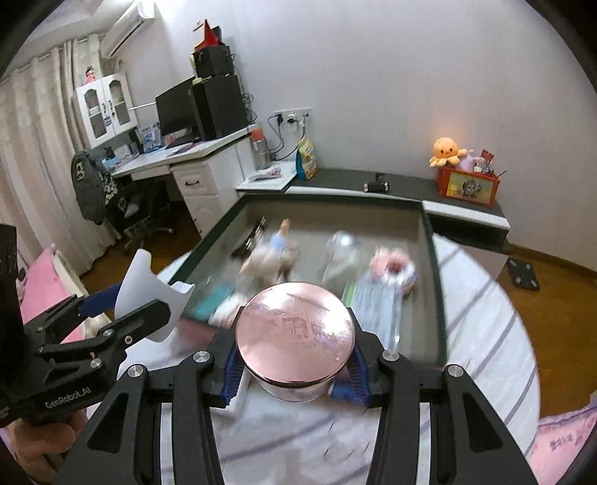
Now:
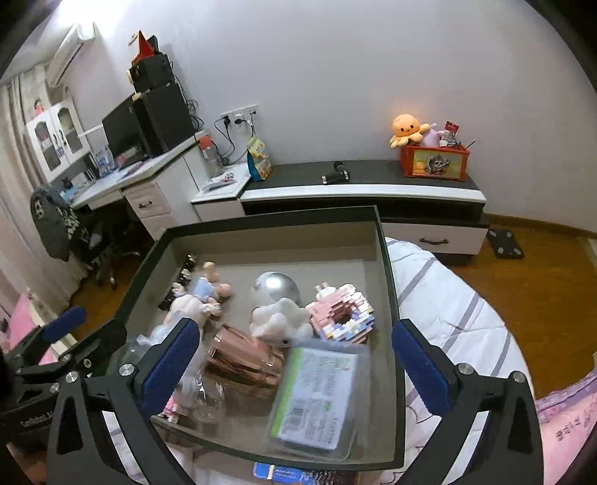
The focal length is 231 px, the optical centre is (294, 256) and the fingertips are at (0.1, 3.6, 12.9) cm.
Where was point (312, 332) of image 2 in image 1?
[372, 279]
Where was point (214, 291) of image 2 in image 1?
[288, 246]
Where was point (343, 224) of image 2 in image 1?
[395, 210]
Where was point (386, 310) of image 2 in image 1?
[426, 274]
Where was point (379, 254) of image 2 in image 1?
[422, 236]
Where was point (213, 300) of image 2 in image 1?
[288, 252]
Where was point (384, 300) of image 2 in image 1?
[424, 268]
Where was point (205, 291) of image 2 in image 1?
[278, 245]
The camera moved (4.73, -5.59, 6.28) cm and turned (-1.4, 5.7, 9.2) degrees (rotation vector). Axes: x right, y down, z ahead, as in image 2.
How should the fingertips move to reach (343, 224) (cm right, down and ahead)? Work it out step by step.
Same point in image 1: (395, 210)
Lens distortion: too large to triangulate
Estimated depth ≈ 24.4 cm
Right of the camera ≈ 5.4 cm
Down from the camera ≈ -3.5 cm
Offset = (right, down, depth) − fingertips = (5.4, -3.5, 24.4) − (0.1, 3.6, 12.9) = (5.3, -7.1, 11.5) cm
Between the fingers? no
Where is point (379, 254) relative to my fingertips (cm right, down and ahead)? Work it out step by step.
Same point in image 1: (422, 236)
Lens distortion: too large to triangulate
Estimated depth ≈ 21.7 cm
Right of the camera ≈ 8.4 cm
Down from the camera ≈ -0.2 cm
Offset = (right, down, depth) − fingertips = (8.4, -0.2, 21.7) − (0.1, 3.6, 12.9) = (8.3, -3.8, 8.8) cm
Between the fingers? no
